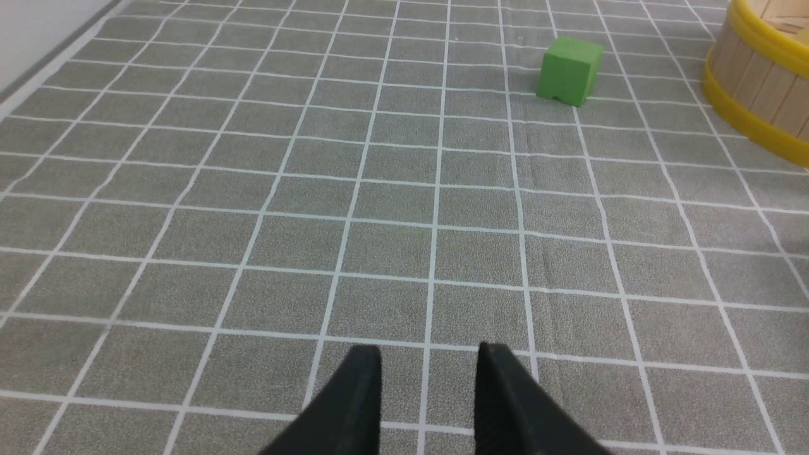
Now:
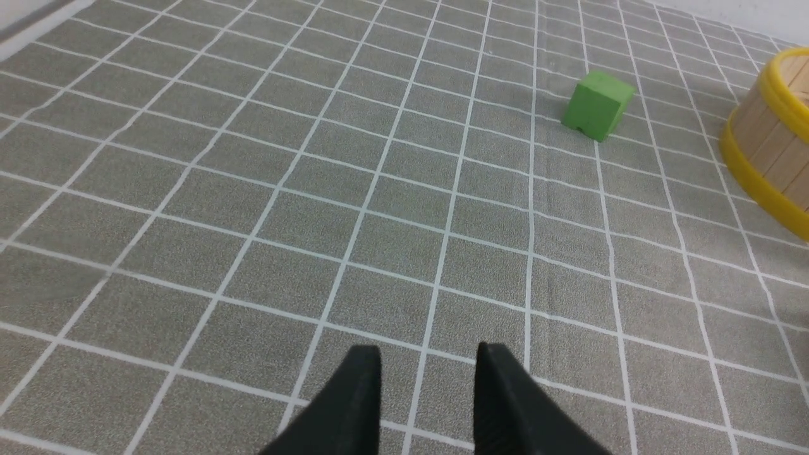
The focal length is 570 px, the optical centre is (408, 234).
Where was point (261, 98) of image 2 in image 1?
[234, 128]
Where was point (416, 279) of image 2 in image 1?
[410, 277]
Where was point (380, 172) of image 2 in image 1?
[361, 178]
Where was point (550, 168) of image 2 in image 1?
[531, 142]
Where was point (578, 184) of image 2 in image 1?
[561, 153]
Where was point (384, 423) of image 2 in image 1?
[395, 425]
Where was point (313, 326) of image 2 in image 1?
[314, 342]
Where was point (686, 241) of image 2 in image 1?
[678, 189]
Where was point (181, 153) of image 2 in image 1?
[163, 196]
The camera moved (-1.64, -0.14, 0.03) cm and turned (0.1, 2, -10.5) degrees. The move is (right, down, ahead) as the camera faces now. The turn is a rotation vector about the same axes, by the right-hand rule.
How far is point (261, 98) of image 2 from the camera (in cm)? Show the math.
Match in image 1: (234, 128)
Lens distortion: small
With the camera's turn undone = (234, 128) rotated by (-0.1, -2, 10.5) degrees = (235, 96)
Disparity in x = 235 - 261 = -26 px
Pixels from centre = 235 - 408 = -173 px
Depth = (focal length * move right - pixels from centre * move ahead) / disparity = (570 * (-1.64) - (-173) * 0.03) / (-26) = (-934.8 - (-5.19)) / (-26) = -929.61 / (-26) = 35.8 cm
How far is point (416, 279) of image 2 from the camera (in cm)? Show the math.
Match in image 1: (410, 277)
Lens distortion: small
With the camera's turn undone = (410, 277) rotated by (-0.1, -2, 10.5) degrees = (382, 276)
Disparity in x = 382 - 416 = -34 px
Pixels from centre = 382 - 408 = -26 px
Depth = (focal length * move right - pixels from centre * move ahead) / disparity = (570 * (-1.64) - (-26) * 0.03) / (-34) = (-934.8 - (-0.78)) / (-34) = -934.02 / (-34) = 27.5 cm
